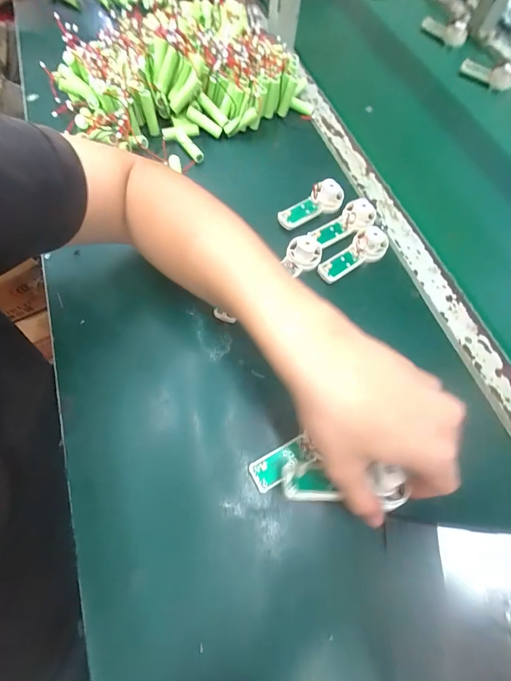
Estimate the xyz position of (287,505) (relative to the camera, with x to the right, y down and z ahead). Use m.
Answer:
(0.028, 0.143, 0.274)

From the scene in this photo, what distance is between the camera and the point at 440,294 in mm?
374

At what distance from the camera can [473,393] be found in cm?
33.2

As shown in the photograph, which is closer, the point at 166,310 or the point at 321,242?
the point at 166,310

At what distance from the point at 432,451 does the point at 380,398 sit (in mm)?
39

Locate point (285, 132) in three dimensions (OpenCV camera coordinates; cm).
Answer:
(4.3, -30.0, 45.8)

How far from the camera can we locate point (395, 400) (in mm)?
186

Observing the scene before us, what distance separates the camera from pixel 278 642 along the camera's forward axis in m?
0.241

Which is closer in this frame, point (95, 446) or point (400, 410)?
point (400, 410)

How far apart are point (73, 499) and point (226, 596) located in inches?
5.80

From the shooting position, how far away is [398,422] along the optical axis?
7.12 inches

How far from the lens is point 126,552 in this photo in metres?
0.259

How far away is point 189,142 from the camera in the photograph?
42.4 centimetres

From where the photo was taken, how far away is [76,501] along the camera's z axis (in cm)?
26.5

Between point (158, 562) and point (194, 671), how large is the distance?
0.248 feet

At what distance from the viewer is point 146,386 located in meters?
0.310

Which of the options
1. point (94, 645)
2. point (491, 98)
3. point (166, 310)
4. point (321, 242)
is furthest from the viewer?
point (491, 98)

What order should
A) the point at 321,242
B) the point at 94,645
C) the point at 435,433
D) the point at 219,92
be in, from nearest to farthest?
the point at 435,433 < the point at 94,645 < the point at 321,242 < the point at 219,92

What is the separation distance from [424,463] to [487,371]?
217mm

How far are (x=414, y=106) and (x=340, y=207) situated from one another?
76.9 centimetres

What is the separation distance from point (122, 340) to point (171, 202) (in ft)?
0.482

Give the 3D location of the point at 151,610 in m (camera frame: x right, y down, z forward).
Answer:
(-0.080, 0.207, 0.244)
